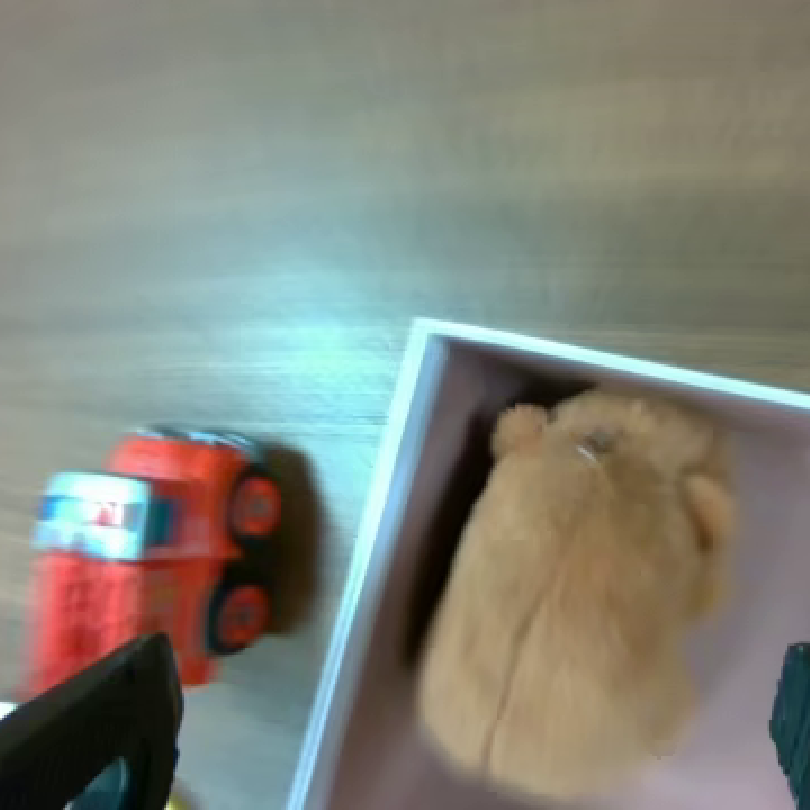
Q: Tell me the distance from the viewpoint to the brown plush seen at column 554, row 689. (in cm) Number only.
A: 15.2
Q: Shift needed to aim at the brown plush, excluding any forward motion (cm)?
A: right: 1.3; down: 4.7
